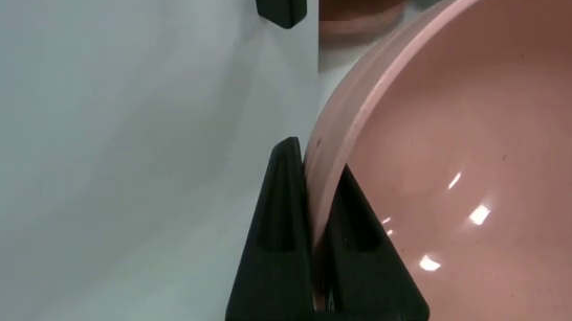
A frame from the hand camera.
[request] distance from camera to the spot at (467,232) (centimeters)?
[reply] Approximately 16.7cm.
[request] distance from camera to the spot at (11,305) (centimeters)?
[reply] Approximately 14.4cm.
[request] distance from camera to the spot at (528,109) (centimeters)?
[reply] Approximately 15.1cm.
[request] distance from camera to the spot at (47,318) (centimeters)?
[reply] Approximately 16.5cm.
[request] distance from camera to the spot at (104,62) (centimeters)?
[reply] Approximately 11.2cm.
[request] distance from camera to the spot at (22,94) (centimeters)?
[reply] Approximately 10.1cm.
